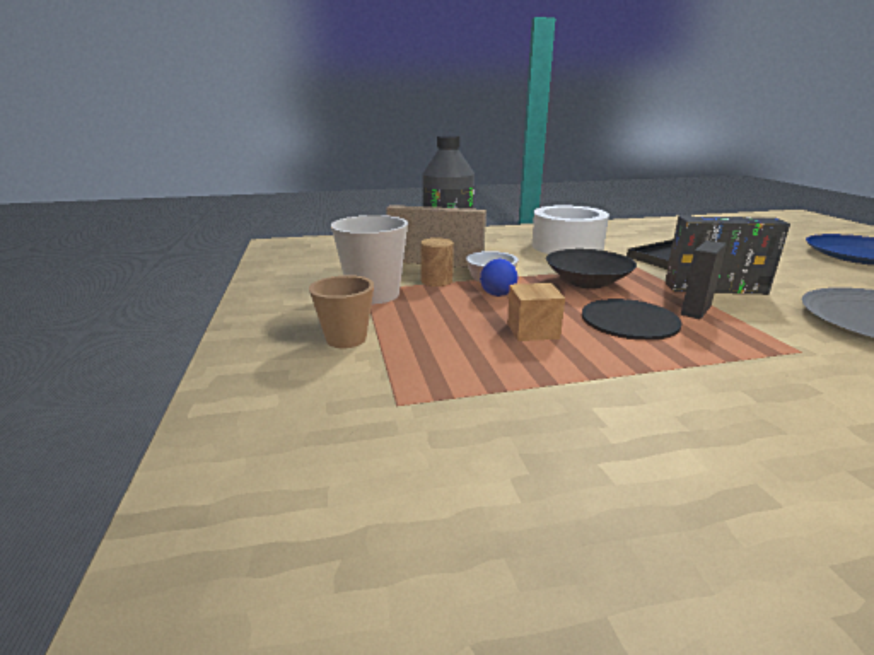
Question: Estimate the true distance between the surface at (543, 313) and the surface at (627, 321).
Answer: 93mm

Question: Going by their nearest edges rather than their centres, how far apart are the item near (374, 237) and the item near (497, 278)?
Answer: 83mm

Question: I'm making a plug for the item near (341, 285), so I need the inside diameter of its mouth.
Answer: 47mm

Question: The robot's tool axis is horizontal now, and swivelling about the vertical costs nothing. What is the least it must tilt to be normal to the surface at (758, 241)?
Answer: 0 degrees

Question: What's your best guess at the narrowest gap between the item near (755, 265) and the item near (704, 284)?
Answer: 30mm

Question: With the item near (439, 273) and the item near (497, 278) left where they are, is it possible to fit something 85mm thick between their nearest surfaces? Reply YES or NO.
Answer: NO

